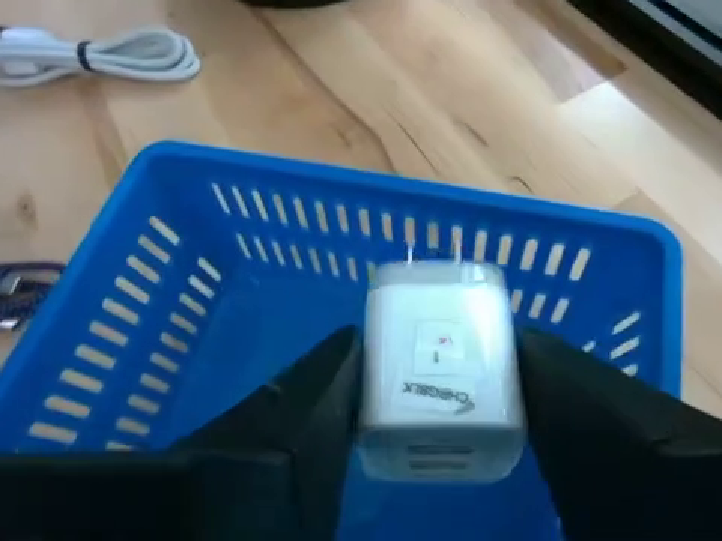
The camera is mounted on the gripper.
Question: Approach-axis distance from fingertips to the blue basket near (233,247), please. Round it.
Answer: Estimated 0.07 m.

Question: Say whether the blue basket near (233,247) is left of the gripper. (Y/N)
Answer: Y

